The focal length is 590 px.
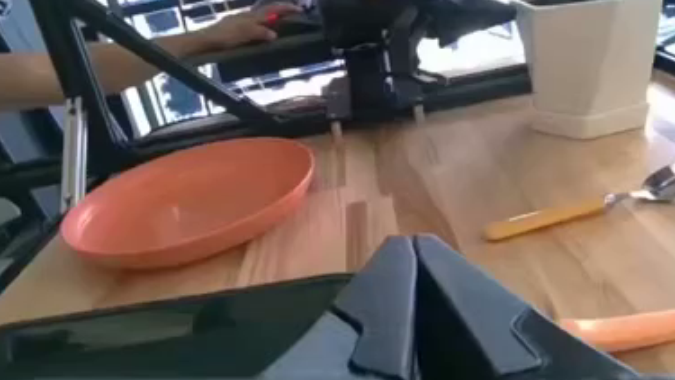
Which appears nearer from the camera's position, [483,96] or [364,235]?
[364,235]

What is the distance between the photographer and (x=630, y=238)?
40.8 centimetres

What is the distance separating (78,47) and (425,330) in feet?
2.369

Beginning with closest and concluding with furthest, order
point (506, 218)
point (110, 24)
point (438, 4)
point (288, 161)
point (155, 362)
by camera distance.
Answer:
point (155, 362) < point (506, 218) < point (438, 4) < point (288, 161) < point (110, 24)

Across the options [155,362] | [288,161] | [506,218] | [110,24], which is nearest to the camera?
[155,362]

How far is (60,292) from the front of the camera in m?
0.511

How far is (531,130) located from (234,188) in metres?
0.329

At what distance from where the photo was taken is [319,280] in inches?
16.85

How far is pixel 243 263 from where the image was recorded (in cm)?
49.0

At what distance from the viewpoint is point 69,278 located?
0.532 metres

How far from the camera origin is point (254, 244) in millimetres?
516

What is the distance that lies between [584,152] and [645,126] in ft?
0.264

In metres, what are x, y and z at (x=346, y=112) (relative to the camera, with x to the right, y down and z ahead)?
(0.012, -0.099, 0.737)

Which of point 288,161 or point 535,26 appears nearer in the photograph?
point 535,26

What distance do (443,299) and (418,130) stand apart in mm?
624

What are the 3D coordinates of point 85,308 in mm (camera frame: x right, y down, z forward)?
(-201, 95, 478)

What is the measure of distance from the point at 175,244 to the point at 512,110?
1.388 feet

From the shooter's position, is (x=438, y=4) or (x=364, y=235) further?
(x=438, y=4)

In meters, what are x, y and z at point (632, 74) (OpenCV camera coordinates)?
(0.277, -0.108, 0.531)

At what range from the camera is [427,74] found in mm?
786

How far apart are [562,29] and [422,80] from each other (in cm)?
26.4

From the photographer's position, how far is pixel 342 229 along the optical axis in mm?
507

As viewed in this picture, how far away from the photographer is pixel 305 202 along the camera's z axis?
57.2 cm
